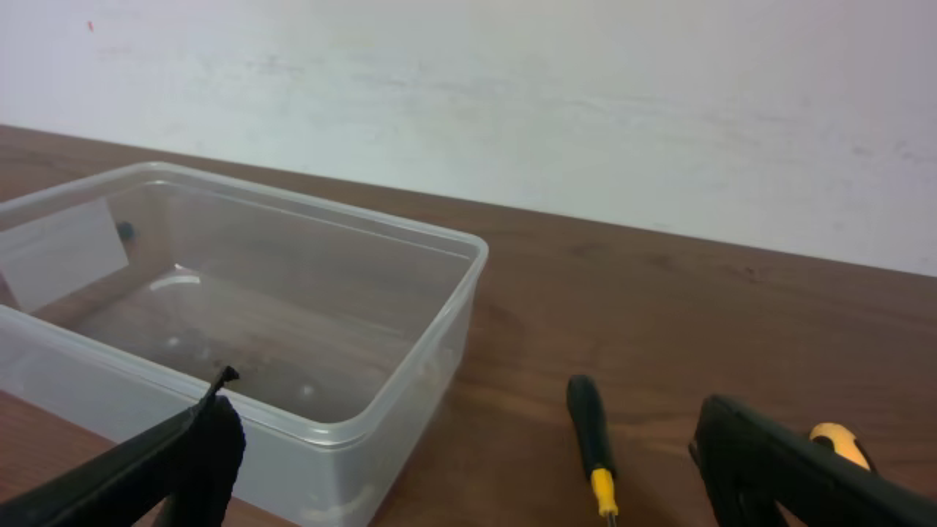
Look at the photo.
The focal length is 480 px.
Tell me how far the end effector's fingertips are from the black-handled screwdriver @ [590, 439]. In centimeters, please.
About 22.6 centimetres from the black-handled screwdriver @ [590, 439].
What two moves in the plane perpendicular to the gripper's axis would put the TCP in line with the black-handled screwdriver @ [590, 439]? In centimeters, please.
The gripper should go 7.7 centimetres right and 15.1 centimetres down.
